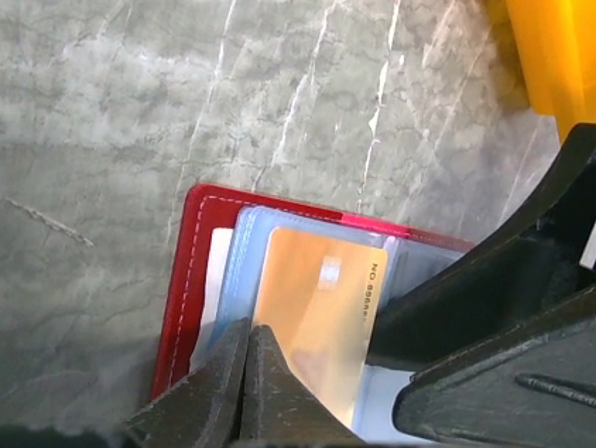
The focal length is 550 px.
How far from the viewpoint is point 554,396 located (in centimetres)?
14.4

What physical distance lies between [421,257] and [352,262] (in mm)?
47

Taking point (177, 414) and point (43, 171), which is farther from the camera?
point (43, 171)

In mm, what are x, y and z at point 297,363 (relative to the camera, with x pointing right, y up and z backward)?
(0, -44, -170)

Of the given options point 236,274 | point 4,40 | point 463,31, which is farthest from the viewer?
point 463,31

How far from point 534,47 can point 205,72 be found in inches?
6.18

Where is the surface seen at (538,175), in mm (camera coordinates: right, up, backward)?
(128, 25, -301)

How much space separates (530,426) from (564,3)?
0.140m

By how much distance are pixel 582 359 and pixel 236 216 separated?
0.097 meters

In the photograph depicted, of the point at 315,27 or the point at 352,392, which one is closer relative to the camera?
the point at 315,27

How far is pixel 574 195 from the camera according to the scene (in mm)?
196

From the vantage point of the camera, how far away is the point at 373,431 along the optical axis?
0.208 meters

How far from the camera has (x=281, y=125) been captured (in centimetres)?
15.7

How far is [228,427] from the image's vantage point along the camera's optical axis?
0.077m

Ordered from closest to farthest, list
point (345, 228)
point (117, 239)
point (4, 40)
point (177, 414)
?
point (177, 414) → point (4, 40) → point (117, 239) → point (345, 228)

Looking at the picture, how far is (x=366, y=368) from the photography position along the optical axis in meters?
0.197

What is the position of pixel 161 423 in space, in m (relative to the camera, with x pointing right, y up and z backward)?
(-0.020, -0.029, -0.077)

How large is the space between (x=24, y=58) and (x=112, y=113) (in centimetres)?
2.1

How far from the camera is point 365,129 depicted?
185 millimetres

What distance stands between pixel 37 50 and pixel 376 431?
0.173 meters

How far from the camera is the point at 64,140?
0.113 meters

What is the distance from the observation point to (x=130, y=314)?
13.1 centimetres

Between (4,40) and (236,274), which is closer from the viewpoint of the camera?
(4,40)
